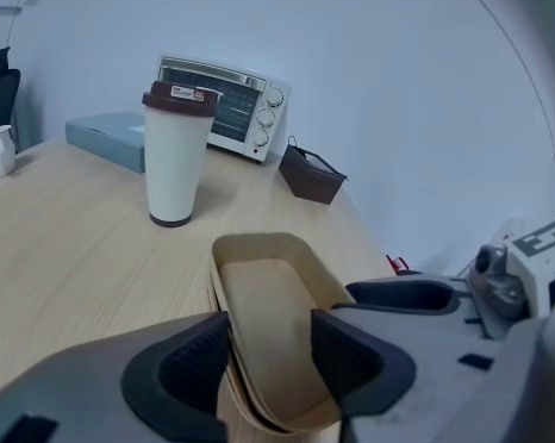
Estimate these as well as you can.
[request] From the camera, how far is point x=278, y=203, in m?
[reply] 0.424 m
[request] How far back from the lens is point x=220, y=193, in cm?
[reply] 36.4 cm
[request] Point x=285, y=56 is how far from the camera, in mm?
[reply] 563 mm
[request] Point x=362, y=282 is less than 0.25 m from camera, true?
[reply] yes
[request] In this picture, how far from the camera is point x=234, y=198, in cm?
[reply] 37.0 cm
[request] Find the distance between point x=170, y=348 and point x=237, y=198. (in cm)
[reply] 34.3 cm
